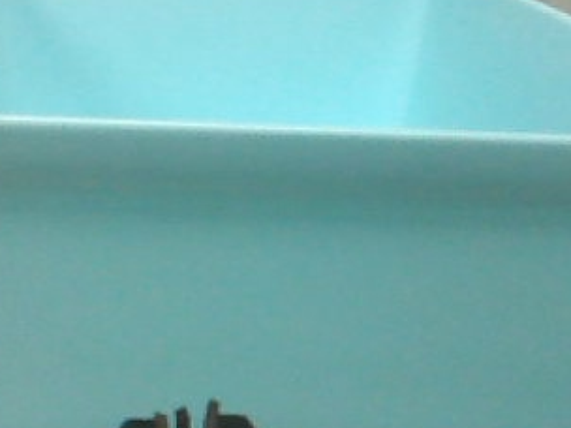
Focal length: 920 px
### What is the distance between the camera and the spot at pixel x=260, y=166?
18.7 centimetres

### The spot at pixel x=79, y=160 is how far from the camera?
18.3 centimetres

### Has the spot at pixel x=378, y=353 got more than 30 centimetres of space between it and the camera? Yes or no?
no

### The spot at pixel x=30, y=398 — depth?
20.9 centimetres

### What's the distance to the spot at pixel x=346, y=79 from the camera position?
49.8 centimetres

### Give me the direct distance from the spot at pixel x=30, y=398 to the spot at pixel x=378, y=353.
8.1 centimetres

